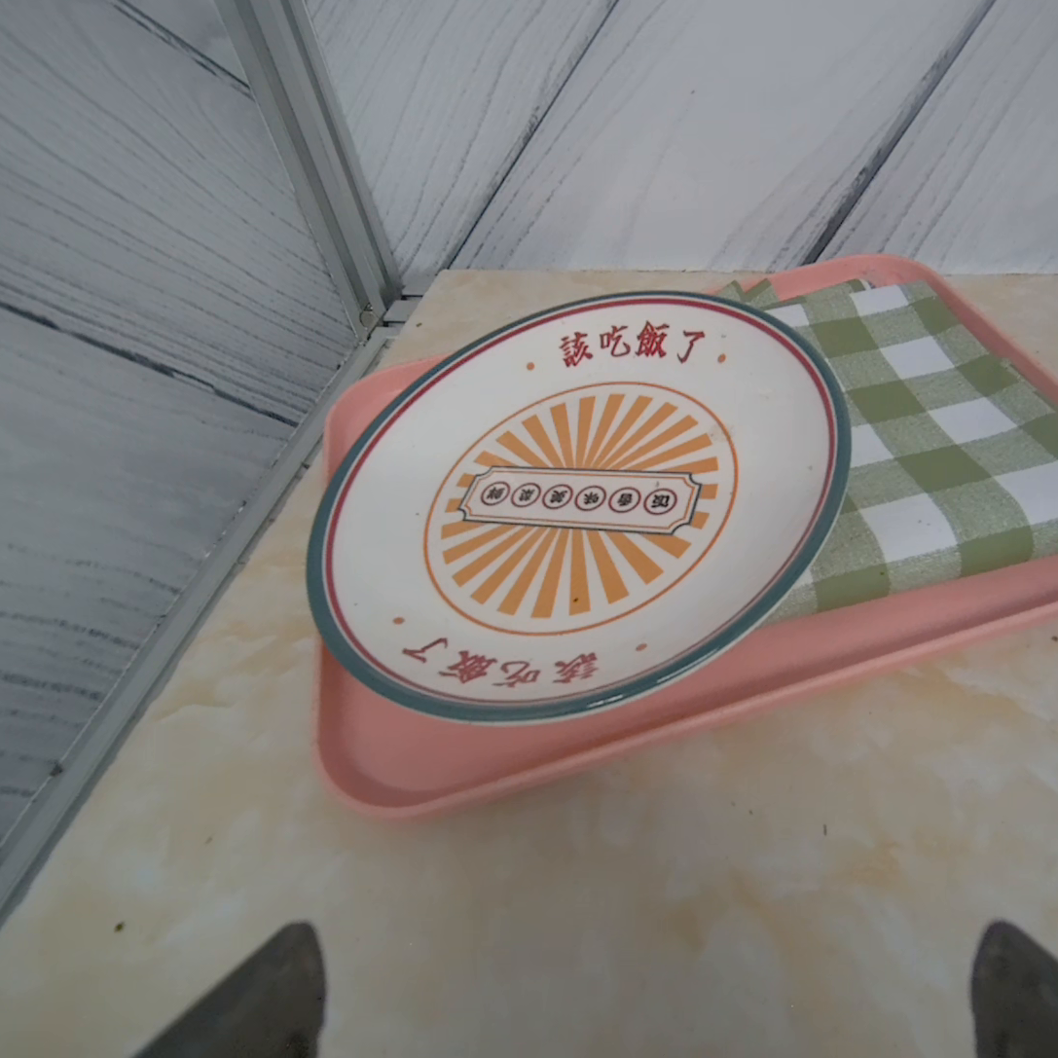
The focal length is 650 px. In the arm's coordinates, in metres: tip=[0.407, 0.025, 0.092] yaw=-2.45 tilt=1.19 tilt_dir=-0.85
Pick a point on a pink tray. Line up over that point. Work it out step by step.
Pink tray: pixel (406, 765)
Spot straight below the gripper: (647, 1033)
Error right in the image ≈ -0.072 m
Error up in the image ≈ 0.064 m
Image right, in the arm's axes = (cos(yaw), sin(yaw)) = (cos(-2.45), sin(-2.45)) = (-0.770, -0.638)
Image up, in the arm's axes = (-sin(yaw), cos(yaw)) = (0.638, -0.770)
Move = error right · image right + error up · image up = -0.072 · (-0.770, -0.638) + 0.064 · (0.638, -0.770) = (0.096, -0.003) m
New position = tip + move = (0.407, 0.025) + (0.096, -0.003) = (0.503, 0.022) m
Length of the move = √(0.096² + (-0.003)²) = 0.096 m
Lined up before the move (within 0.02 m)? 0.096 ≥ 0.02, so no
